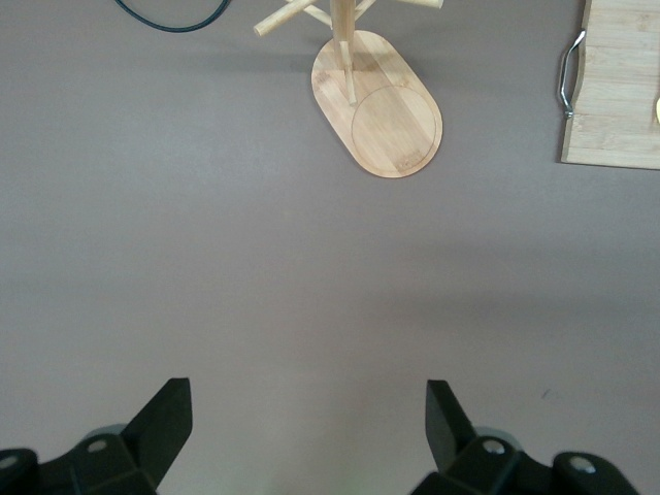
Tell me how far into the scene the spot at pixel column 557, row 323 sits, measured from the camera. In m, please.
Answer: Approximately 0.61 m
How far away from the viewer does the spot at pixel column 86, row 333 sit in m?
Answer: Approximately 0.63 m
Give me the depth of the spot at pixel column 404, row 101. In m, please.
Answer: Approximately 0.56 m
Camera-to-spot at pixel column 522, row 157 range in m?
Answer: Approximately 0.58 m
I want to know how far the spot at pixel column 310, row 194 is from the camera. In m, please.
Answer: Approximately 0.59 m
